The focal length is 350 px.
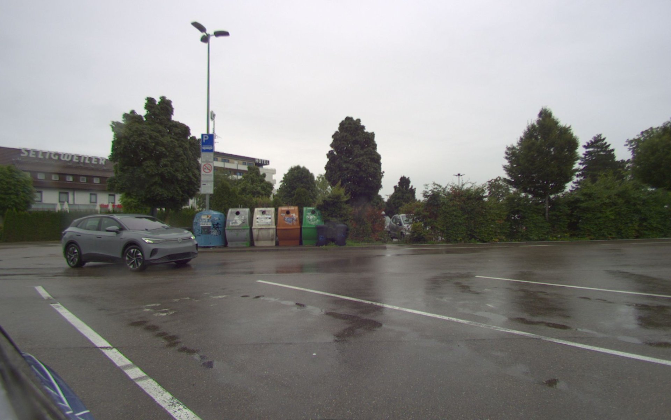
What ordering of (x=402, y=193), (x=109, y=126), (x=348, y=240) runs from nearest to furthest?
(x=348, y=240)
(x=109, y=126)
(x=402, y=193)

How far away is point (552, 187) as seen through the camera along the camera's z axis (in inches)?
680

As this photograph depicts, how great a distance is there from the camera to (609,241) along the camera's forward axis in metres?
17.0

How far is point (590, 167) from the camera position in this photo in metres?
50.8

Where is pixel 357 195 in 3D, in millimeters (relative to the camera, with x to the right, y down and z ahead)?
(1518, -708, 19651)

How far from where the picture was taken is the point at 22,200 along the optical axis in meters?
36.0

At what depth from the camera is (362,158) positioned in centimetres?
1897

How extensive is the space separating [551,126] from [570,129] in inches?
34.4

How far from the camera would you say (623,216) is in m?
17.2

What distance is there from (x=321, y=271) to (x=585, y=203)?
44.3 feet

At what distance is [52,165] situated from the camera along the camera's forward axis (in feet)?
177

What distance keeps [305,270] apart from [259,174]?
766 inches

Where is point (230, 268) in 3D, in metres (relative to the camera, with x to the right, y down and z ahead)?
(-4.30, 2.48, 14.97)

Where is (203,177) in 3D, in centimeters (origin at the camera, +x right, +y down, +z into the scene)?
(-613, -144, 1688)

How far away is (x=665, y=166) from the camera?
18.1 metres

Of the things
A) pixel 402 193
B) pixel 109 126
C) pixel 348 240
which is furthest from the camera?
pixel 402 193

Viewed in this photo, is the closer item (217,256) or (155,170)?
(217,256)

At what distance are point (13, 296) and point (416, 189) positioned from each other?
5506cm

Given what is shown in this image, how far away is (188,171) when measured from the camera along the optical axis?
19.1 meters

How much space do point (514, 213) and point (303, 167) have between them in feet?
154

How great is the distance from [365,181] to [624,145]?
2101 inches

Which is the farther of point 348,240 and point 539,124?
point 539,124

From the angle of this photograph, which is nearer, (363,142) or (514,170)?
(514,170)
